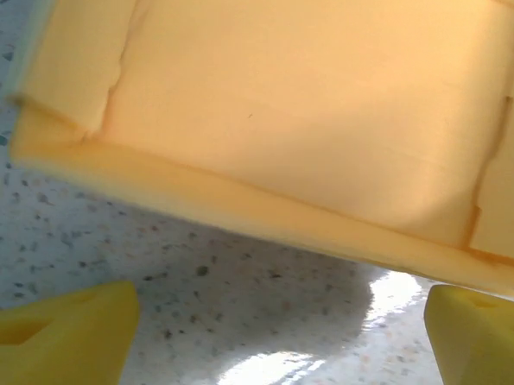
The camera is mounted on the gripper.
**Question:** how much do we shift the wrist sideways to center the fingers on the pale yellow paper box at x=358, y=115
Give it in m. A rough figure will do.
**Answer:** Estimate: 0.03 metres right.

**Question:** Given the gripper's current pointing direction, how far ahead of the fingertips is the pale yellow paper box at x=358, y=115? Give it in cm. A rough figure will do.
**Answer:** I'd say 5 centimetres.

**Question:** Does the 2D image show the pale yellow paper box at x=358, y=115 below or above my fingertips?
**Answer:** In the 2D image, the pale yellow paper box at x=358, y=115 is above the fingertips.

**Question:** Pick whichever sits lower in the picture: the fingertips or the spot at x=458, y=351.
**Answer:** The spot at x=458, y=351 is lower in the picture.

